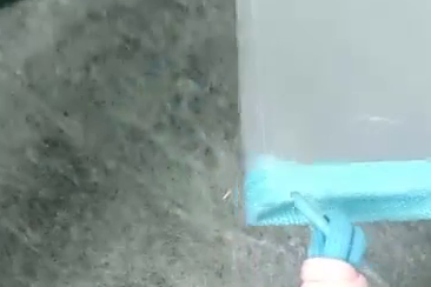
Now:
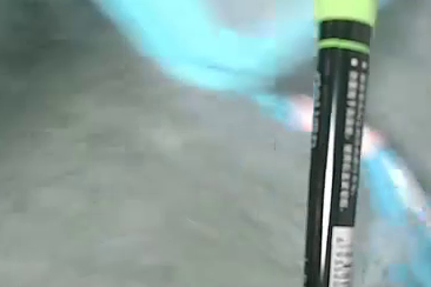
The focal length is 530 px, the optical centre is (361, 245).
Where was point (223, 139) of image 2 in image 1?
out of view
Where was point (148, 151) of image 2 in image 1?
out of view
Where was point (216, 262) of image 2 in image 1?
out of view
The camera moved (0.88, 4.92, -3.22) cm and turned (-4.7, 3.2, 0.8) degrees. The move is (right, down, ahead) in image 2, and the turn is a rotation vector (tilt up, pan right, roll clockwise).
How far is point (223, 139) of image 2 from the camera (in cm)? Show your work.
Match in image 1: out of view, so can't triangulate
Depth by eye ≈ 23.9 cm
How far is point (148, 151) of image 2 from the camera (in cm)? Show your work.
Match in image 1: out of view, so can't triangulate
Depth by eye ≈ 23.3 cm
